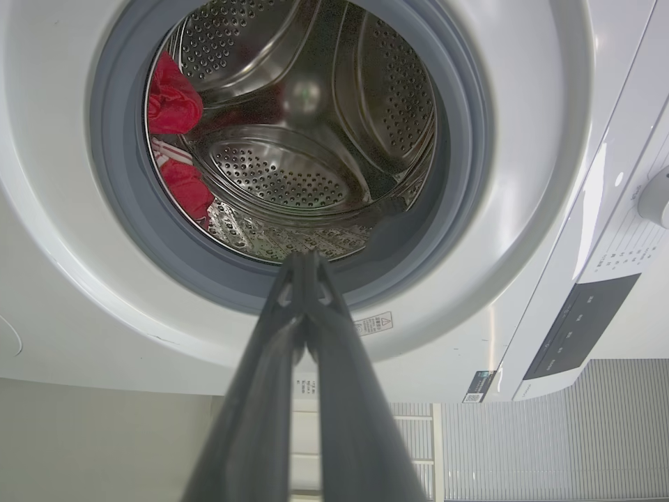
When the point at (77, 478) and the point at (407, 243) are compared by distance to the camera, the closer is the point at (407, 243).
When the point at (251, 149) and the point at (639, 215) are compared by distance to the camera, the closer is the point at (639, 215).
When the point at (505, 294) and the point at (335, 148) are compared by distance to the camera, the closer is the point at (505, 294).
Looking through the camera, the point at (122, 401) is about 843 mm away.
